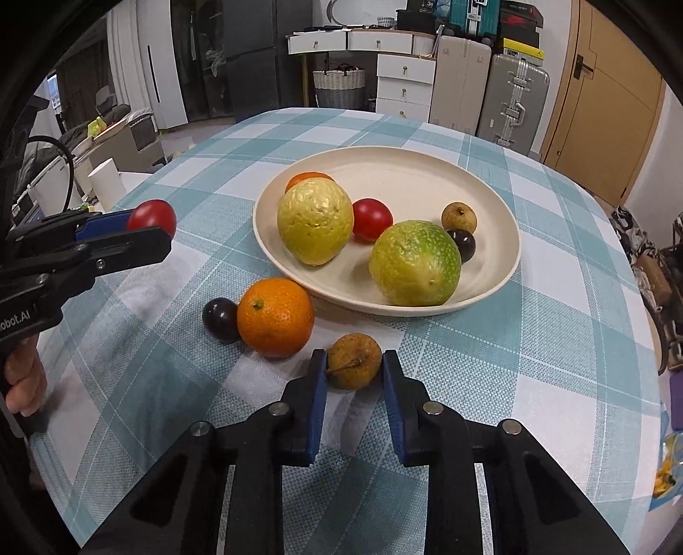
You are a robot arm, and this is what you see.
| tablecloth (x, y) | [533, 341] |
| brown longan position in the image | [354, 361] |
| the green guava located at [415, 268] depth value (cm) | 12.1 |
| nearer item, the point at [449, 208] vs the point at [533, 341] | point at [533, 341] |
